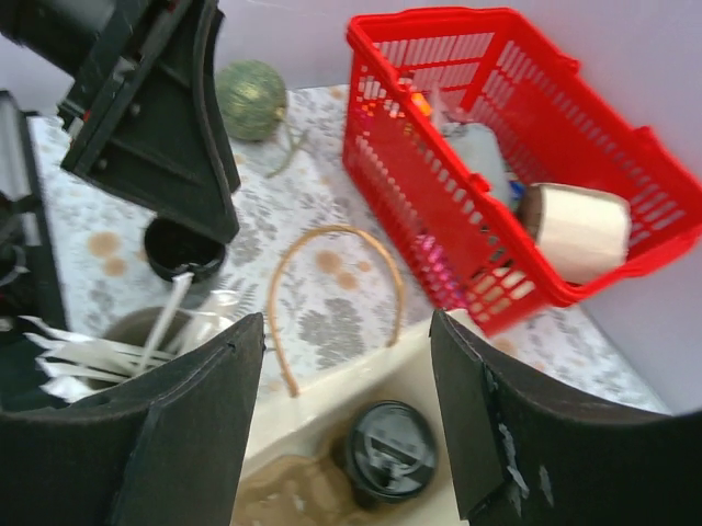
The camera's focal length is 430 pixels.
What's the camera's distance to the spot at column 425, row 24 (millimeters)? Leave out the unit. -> 603
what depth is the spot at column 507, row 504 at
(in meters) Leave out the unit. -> 0.079
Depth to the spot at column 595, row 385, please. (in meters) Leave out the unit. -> 0.635
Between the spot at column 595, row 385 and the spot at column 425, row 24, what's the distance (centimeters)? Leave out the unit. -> 58.0
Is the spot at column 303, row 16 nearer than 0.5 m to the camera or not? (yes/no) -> No.
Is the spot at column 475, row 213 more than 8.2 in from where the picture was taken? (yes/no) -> Yes.
